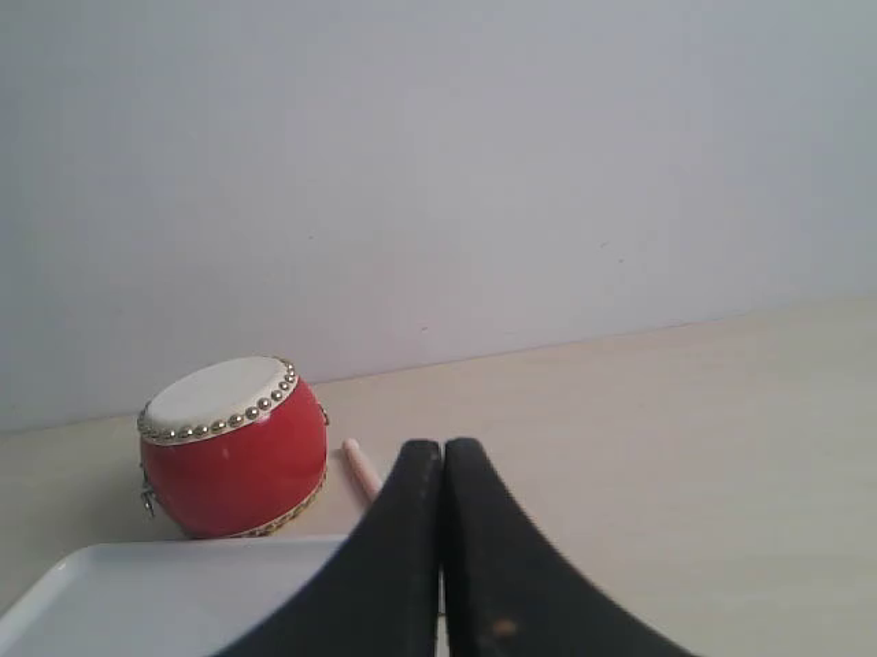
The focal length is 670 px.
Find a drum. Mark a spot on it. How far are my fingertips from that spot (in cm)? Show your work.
Where the fingertips would meet: pixel (445, 491), depth ~ 12.0 cm
Drum: pixel (232, 445), depth ~ 49.4 cm
Ahead = object depth - fingertip depth = 49.4 - 12.0 = 37.4 cm
Right of the fingertips ~ -15.0 cm
Down from the fingertips ~ 7.1 cm
Straight-line distance = sqrt(ahead**2 + right**2 + down**2) = sqrt(37.4**2 + (-15.0)**2 + 7.1**2) = 40.9 cm
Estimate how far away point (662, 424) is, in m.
0.542
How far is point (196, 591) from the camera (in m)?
0.467
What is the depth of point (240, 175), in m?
0.649
